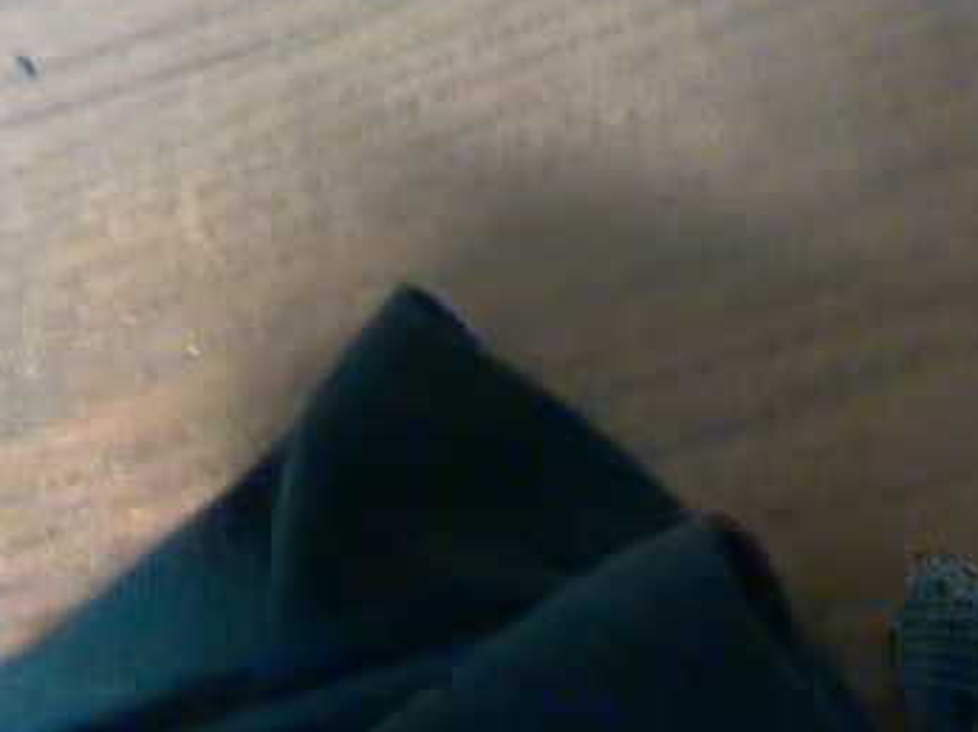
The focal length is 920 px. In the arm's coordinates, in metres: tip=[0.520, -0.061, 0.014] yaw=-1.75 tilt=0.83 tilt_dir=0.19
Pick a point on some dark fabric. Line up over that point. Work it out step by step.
Dark fabric: at (448, 620)
Spot straight below the gripper: (504, 623)
Error right in the picture: about -0.007 m
Error up in the picture: about 0.001 m
Picture right, in the arm's axes = (cos(yaw), sin(yaw)) = (cos(-1.75), sin(-1.75)) = (-0.178, -0.984)
Picture up, in the arm's axes = (-sin(yaw), cos(yaw)) = (0.984, -0.178)
Move = error right * picture right + error up * picture up = -0.007 * (-0.178, -0.984) + 0.001 * (0.984, -0.178) = (0.002, 0.007) m
Goal = tip + move = (0.520, -0.061) + (0.002, 0.007) = (0.522, -0.054) m
Length of the move = sqrt(0.002^2 + 0.007^2) = 0.007 m
Already lined up (within 0.02 m)? 0.007 < 0.02, so yes
